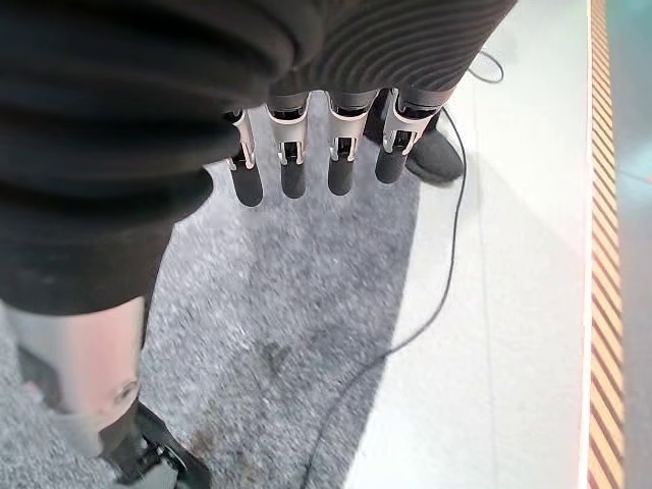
Give me the depth of the surface at x=254, y=259.
0.572 m.
Give me the depth of the surface at x=233, y=441.
0.458 m.
Give me the depth of the surface at x=612, y=278.
0.779 m.
Give me the depth of the surface at x=311, y=79.
0.090 m.
Give me the depth of the surface at x=268, y=405.
0.487 m.
Give me the depth of the surface at x=94, y=395.
0.063 m.
